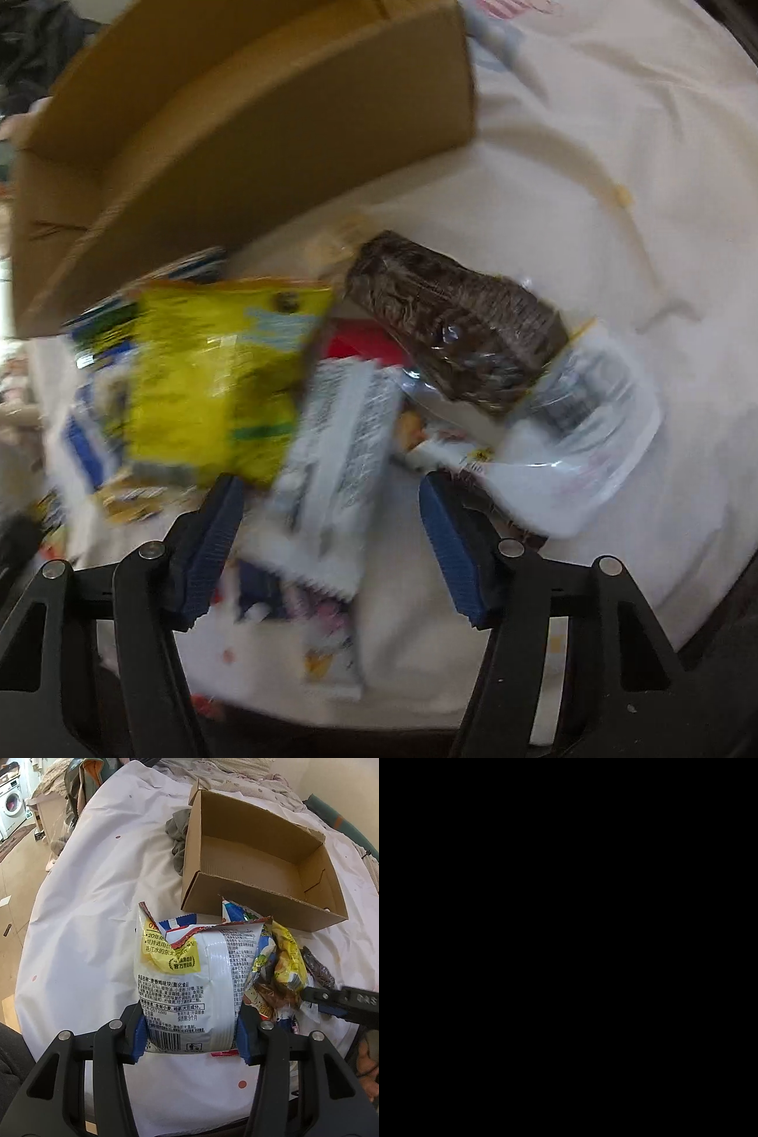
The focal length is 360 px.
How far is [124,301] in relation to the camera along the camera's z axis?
0.147m

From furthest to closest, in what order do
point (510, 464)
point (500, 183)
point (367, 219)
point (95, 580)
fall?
1. point (367, 219)
2. point (500, 183)
3. point (510, 464)
4. point (95, 580)

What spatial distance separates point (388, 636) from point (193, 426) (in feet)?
0.380

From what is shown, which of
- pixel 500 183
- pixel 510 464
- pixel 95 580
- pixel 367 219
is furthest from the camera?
pixel 367 219

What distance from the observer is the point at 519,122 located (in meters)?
0.127

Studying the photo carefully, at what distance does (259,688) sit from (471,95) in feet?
1.016

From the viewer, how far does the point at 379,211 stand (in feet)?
0.499

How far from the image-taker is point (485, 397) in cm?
10.7

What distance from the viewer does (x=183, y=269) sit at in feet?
0.545

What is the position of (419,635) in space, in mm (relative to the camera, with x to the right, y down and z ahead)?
(20, 102, 118)

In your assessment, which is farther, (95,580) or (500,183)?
(500,183)

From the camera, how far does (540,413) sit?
102mm

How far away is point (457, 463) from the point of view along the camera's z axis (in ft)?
0.356

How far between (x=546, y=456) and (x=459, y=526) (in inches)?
1.39

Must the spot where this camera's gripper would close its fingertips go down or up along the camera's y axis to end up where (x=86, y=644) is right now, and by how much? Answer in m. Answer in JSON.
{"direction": "down", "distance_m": 0.017}

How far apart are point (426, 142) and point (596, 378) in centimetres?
11.8

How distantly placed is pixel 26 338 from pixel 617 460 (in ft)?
0.971

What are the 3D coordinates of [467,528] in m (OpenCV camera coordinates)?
(0.023, 0.036, 0.082)

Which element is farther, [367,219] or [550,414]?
[367,219]

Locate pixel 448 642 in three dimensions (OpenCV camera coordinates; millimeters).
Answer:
(31, 103, 113)

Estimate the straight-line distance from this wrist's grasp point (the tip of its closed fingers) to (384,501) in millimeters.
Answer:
22

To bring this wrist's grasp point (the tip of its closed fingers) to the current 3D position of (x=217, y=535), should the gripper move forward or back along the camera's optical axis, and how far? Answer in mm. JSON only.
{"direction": "back", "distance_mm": 44}

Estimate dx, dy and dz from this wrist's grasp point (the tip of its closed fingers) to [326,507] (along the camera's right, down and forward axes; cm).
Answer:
(-0.1, 0.3, -1.4)

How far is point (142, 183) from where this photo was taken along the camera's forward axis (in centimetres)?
8.8

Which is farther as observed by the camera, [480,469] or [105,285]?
[105,285]

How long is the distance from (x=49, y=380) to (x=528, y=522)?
0.480m

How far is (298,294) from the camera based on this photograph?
0.142 metres
